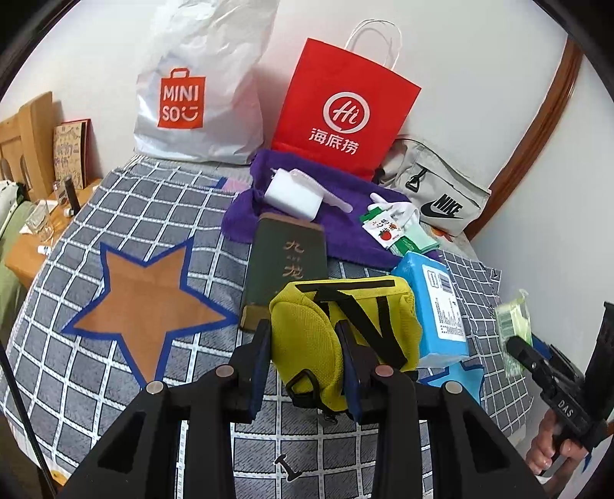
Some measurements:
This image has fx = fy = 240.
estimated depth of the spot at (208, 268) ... 253 millimeters
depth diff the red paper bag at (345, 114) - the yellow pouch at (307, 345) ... 267 millimeters
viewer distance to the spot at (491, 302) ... 444 millimeters
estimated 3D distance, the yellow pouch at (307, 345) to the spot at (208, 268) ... 193 millimeters
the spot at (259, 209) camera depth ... 334 millimeters
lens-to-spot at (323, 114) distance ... 367 millimeters
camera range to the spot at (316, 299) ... 120 millimeters
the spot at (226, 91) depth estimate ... 256 millimeters
